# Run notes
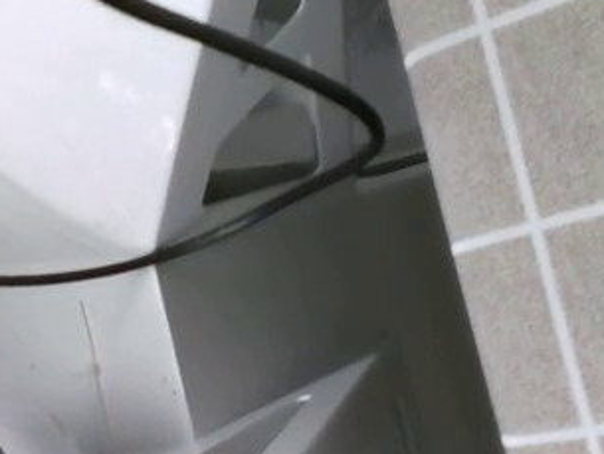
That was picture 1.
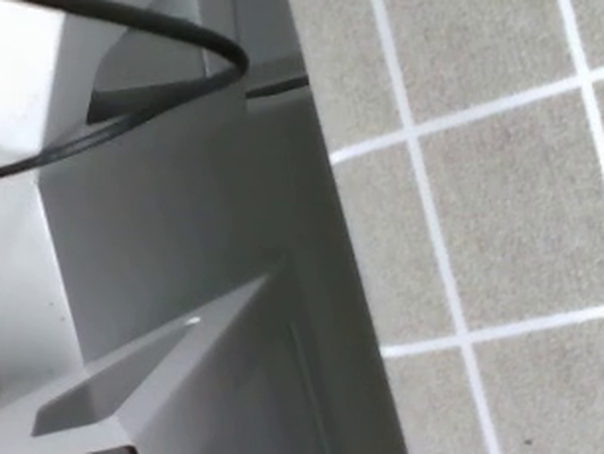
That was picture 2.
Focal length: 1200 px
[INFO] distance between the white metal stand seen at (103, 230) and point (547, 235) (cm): 24.9
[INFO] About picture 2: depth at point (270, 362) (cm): 46.6
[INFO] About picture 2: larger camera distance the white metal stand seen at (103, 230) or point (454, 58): white metal stand seen at (103, 230)
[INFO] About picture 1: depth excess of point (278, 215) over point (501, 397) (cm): 23.5
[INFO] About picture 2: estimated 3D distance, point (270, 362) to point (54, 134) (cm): 12.1
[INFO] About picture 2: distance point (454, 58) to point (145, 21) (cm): 19.0
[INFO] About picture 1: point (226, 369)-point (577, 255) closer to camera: point (577, 255)
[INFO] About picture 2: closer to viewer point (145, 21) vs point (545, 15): point (545, 15)
